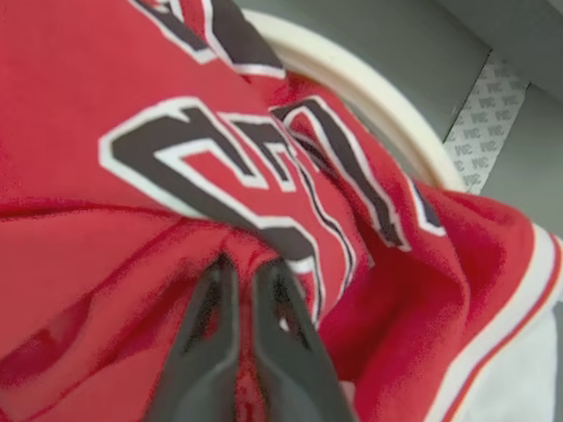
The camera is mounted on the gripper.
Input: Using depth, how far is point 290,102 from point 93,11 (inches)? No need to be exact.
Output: 3 in or so.
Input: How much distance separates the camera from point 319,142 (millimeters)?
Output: Looks like 149 mm.
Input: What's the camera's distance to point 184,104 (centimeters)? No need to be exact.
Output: Point 184,104 sits about 11 cm away.
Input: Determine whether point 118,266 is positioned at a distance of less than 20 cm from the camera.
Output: yes
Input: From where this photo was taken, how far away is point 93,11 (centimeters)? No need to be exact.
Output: Around 10 cm.
